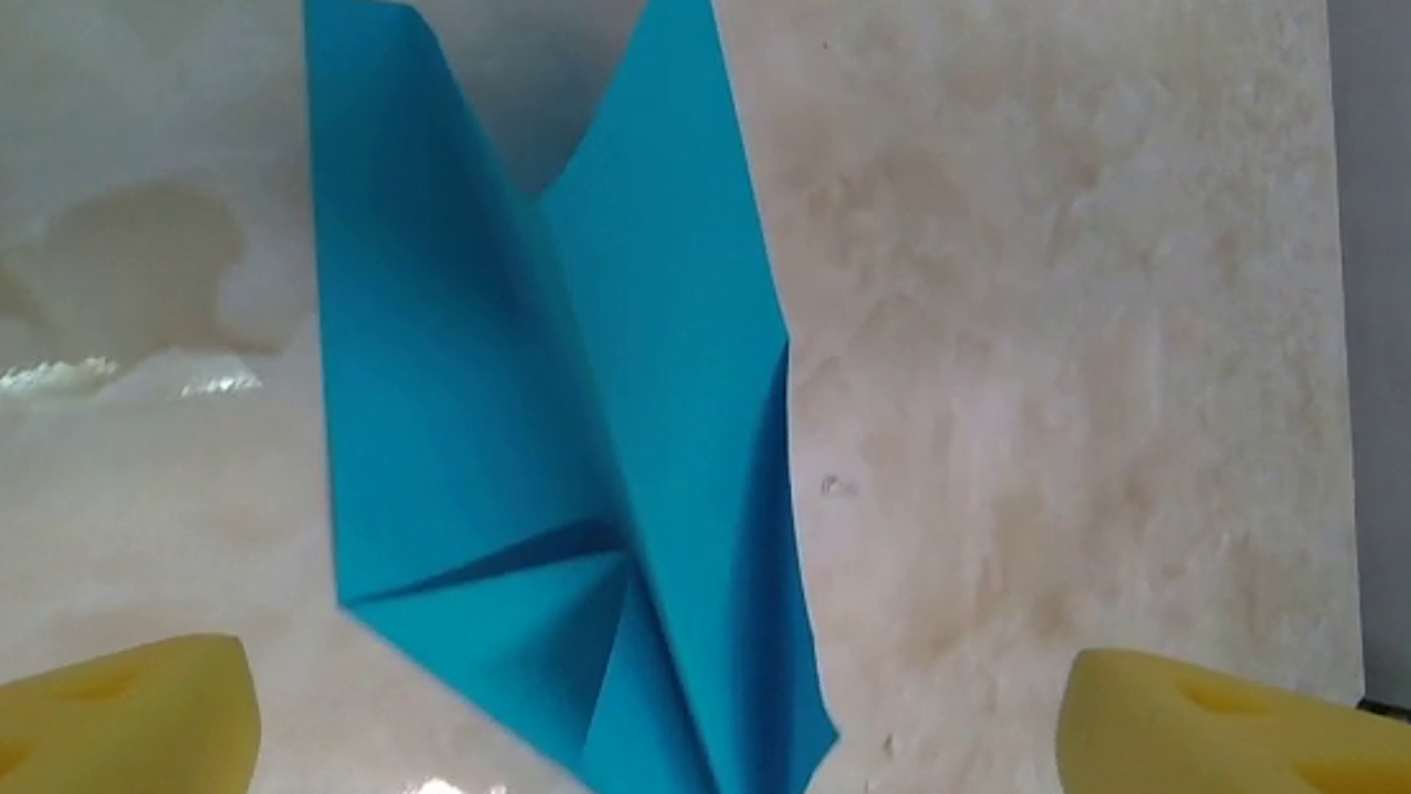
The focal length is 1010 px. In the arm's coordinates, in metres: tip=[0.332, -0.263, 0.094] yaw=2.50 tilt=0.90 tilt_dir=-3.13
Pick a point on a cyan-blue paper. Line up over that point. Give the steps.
Cyan-blue paper: at (556, 367)
Where the gripper would land: (276, 564)
Offset right in the picture ≈ 0.051 m
Offset up in the picture ≈ 0.030 m
Picture right, in the arm's axes = (cos(yaw), sin(yaw)) = (cos(2.50), sin(2.50)) = (-0.801, 0.598)
Picture up, in the arm's axes = (-sin(yaw), cos(yaw)) = (-0.598, -0.801)
Move = offset right × picture right + offset up × picture up = 0.051 × (-0.801, 0.598) + 0.030 × (-0.598, -0.801) = (-0.059, 0.006) m
New position = tip + move = (0.332, -0.263) + (-0.059, 0.006) = (0.273, -0.257) m
Length of the move = √((-0.059)² + 0.006²) = 0.059 m
Lined up already (within 0.02 m)? 0.059 ≥ 0.02, so no
